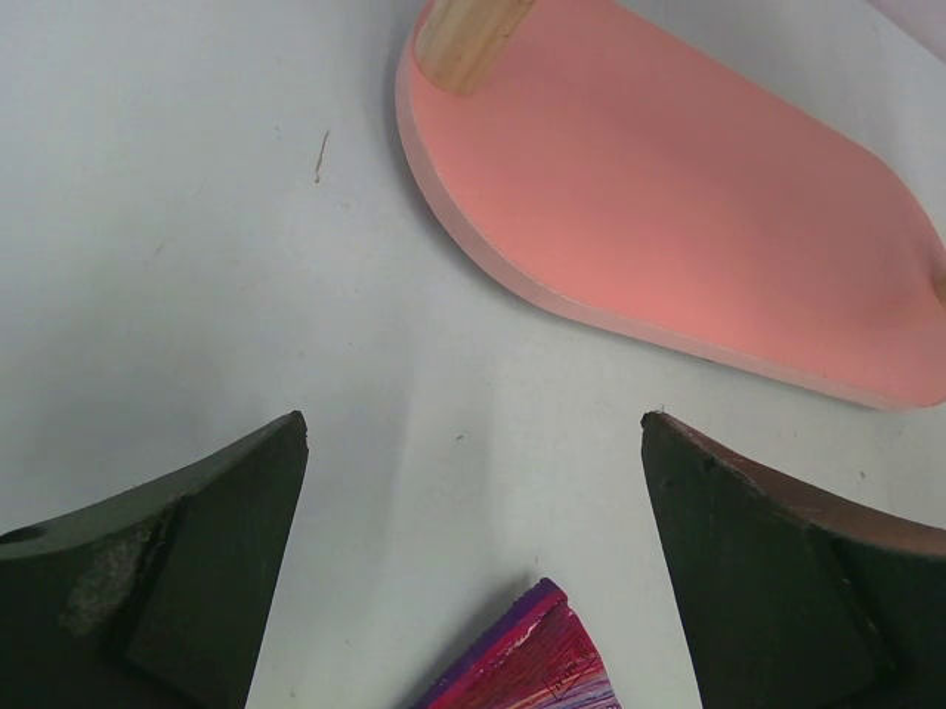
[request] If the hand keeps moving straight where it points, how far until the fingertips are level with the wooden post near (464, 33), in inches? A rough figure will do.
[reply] Approx. 5 in
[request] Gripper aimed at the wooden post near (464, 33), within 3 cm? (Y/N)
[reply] N
